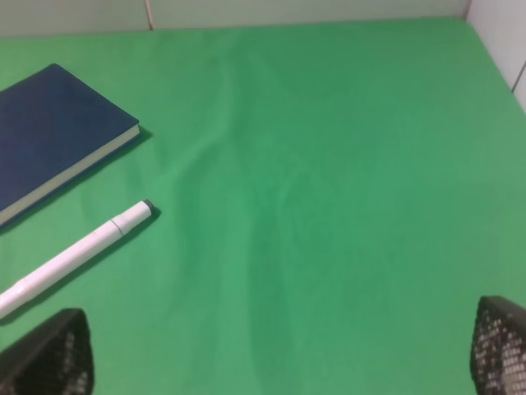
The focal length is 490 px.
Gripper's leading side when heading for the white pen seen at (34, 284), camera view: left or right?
left
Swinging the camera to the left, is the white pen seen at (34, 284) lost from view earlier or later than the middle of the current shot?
later
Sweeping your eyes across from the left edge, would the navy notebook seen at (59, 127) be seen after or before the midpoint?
before
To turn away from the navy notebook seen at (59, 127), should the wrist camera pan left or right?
right
